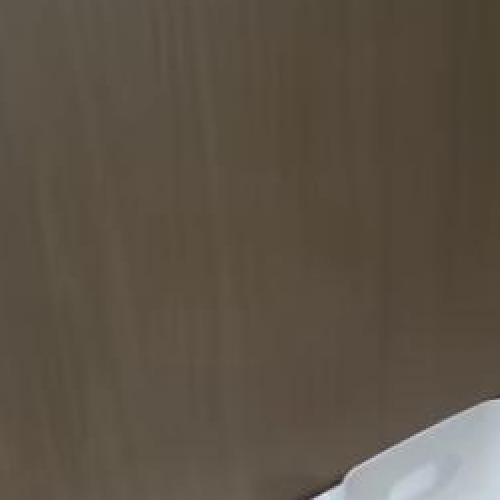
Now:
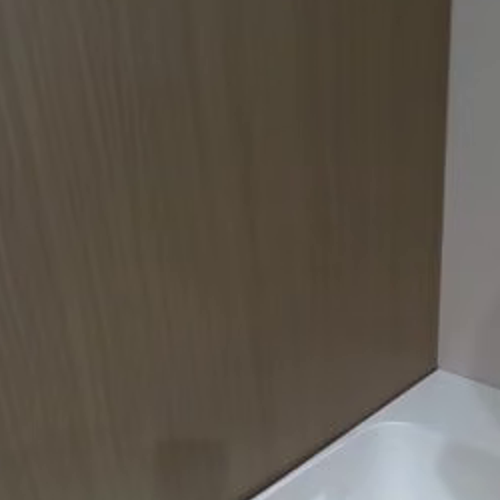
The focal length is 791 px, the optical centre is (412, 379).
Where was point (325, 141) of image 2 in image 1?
[462, 127]
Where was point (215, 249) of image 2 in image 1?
[352, 219]
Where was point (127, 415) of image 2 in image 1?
[259, 368]
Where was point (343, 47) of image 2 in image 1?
[486, 37]
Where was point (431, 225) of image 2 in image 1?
out of view
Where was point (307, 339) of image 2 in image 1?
[429, 319]
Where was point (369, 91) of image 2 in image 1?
out of view
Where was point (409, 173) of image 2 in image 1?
out of view
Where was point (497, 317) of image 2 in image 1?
out of view
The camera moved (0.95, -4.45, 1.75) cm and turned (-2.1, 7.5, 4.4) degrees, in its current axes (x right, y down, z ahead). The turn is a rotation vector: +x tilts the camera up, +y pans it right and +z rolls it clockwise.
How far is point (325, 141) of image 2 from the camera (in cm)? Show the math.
Match in image 1: (462, 127)
Lens distortion: small
Corrected for the turn = (462, 127) rotated by (2.1, -7.5, -4.4) degrees = (337, 95)
Parallax in y = 95 − 141 = -46 px
Pixels from centre = 95 − 379 = -284 px
Depth = (focal length × move down − pixels from centre × move ahead) ÷ parallax = (791 × (-4.45) − (-284) × 1.75) ÷ (-46) = (-3519.95 − (-497)) ÷ (-46) = -3022.95 ÷ (-46) = 65.7 cm
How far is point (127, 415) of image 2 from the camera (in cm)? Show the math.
Match in image 1: (259, 368)
Lens distortion: small
Corrected for the turn = (259, 368) rotated by (2.1, -7.5, -4.4) degrees = (146, 354)
Parallax in y = 354 − 415 = -61 px
Pixels from centre = 354 − 379 = -25 px
Depth = (focal length × move down − pixels from centre × move ahead) ÷ parallax = (791 × (-4.45) − (-25) × 1.75) ÷ (-61) = (-3519.95 − (-43.75)) ÷ (-61) = -3476.2 ÷ (-61) = 57.0 cm
